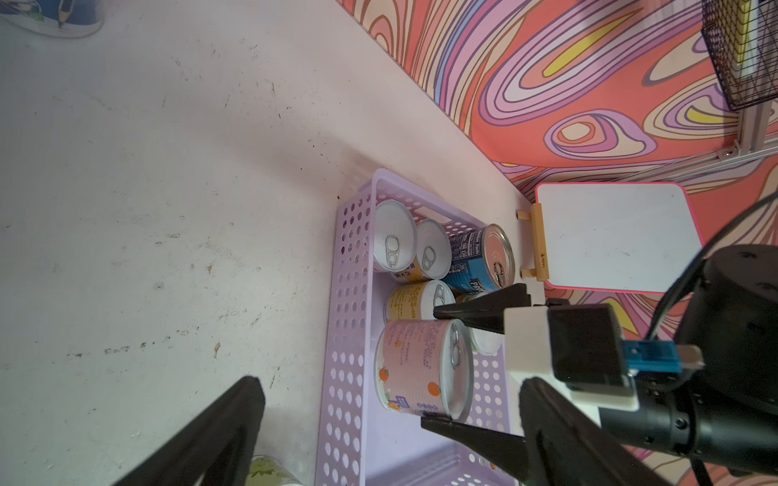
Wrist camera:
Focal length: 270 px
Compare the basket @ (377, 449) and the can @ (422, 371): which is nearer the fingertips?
Closer one's the can.
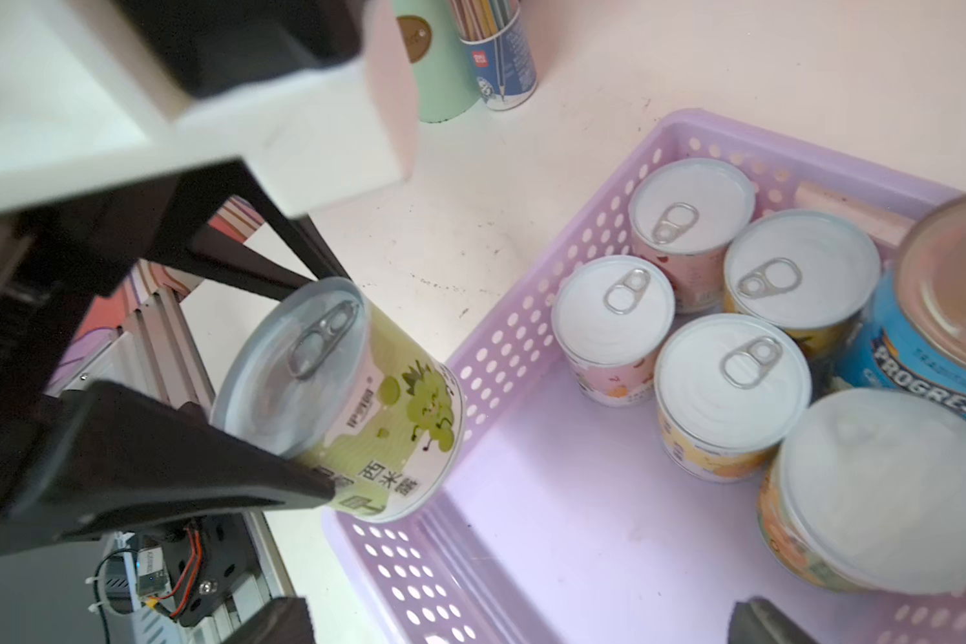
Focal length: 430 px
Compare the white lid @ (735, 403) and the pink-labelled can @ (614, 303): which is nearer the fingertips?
Closer one's the white lid.
